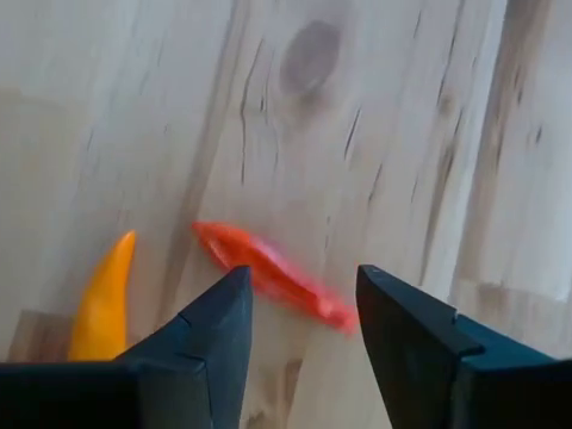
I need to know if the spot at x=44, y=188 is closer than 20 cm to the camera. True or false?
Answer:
True.
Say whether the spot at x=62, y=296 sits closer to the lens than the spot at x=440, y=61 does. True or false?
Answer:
True.
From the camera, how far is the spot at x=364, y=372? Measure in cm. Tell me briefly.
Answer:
About 12.6 cm.
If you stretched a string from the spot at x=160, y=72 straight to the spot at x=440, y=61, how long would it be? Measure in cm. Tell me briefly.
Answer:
It comes to 9.6 cm.
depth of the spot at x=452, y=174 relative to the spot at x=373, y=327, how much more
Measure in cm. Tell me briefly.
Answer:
It's 4.3 cm farther away.
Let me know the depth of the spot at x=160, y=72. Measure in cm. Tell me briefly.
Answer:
The spot at x=160, y=72 sits about 12.4 cm away.
